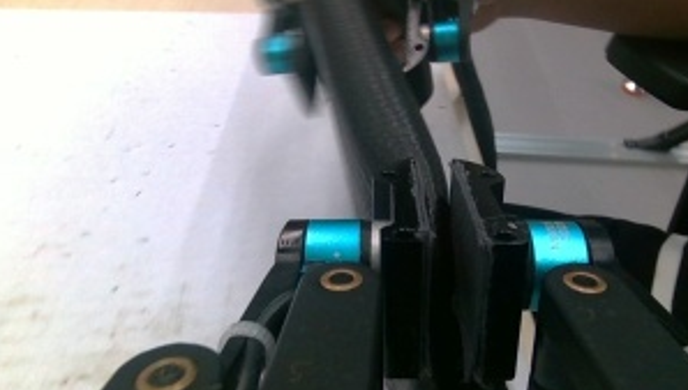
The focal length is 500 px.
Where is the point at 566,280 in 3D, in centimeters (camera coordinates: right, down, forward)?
(3.4, 1.3, 7.2)

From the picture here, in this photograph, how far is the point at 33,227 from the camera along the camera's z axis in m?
0.29

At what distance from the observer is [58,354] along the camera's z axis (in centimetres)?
23.8

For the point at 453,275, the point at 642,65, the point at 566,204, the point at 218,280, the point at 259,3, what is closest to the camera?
the point at 453,275

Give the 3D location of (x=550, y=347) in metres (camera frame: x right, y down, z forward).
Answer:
(0.032, 0.024, 0.074)

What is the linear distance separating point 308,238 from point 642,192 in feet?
4.44

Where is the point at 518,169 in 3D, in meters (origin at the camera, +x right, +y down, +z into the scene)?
(0.455, -0.066, 1.272)

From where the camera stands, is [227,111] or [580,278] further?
[227,111]

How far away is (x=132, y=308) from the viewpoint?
10.02 inches

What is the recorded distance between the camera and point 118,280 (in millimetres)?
267

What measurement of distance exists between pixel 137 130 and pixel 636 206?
119.1 centimetres

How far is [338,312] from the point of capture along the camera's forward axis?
6.8cm

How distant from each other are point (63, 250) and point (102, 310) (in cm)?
5.0

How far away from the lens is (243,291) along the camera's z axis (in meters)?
0.26

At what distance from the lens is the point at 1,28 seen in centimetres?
45.1

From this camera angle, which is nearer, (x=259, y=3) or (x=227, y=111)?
(x=227, y=111)

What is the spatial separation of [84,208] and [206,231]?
0.07 meters

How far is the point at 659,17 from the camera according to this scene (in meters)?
0.33

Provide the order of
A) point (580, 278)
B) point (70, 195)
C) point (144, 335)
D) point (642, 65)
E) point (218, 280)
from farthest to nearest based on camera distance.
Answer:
1. point (642, 65)
2. point (70, 195)
3. point (218, 280)
4. point (144, 335)
5. point (580, 278)

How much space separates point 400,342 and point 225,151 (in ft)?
0.89

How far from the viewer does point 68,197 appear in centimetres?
30.9

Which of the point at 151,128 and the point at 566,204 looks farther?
the point at 566,204
